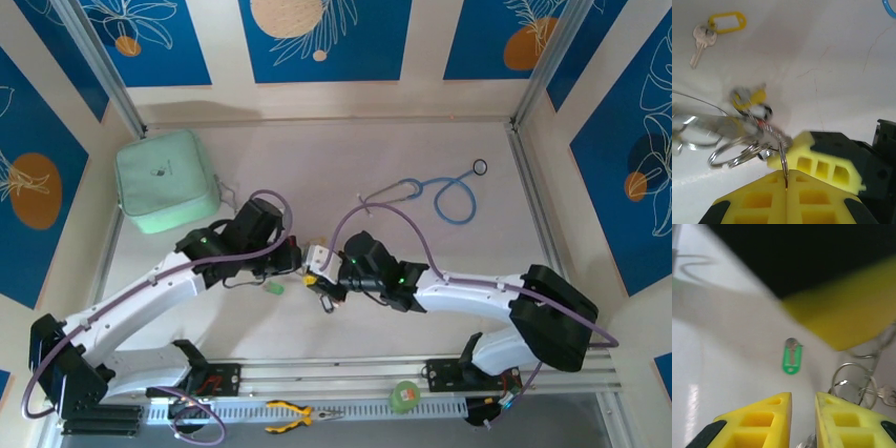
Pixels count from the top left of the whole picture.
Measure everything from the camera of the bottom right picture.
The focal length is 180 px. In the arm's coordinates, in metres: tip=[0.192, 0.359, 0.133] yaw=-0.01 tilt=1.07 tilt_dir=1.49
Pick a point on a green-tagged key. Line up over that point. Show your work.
Green-tagged key: pixel (791, 357)
Going straight down, the gripper lands at: (804, 401)
Error right in the picture ≈ -0.001 m
Error up in the picture ≈ 0.087 m
Picture right, in the arm's axes = (cos(yaw), sin(yaw)) = (cos(-0.01), sin(-0.01)) = (1.000, -0.010)
Picture up, in the arm's axes = (-sin(yaw), cos(yaw)) = (0.010, 1.000)
Move = error right × picture right + error up × picture up = -0.001 × (1.000, -0.010) + 0.087 × (0.010, 1.000) = (0.000, 0.087) m
Target = tip + move = (0.192, 0.359) + (0.000, 0.087) = (0.192, 0.446) m
Distance to move = √(0.000² + 0.087²) = 0.087 m
Lined up to begin with (within 0.02 m)? 0.087 ≥ 0.02, so no
